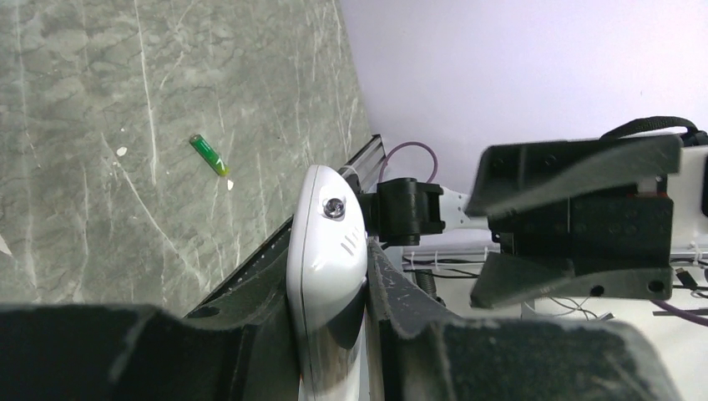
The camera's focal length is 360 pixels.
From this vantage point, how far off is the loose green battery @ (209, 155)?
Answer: 314 millimetres
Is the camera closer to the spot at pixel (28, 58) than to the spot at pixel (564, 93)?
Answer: Yes
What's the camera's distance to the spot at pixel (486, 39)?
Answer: 618 millimetres
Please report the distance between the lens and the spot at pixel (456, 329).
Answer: 34 millimetres
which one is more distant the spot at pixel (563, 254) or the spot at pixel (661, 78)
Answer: The spot at pixel (661, 78)
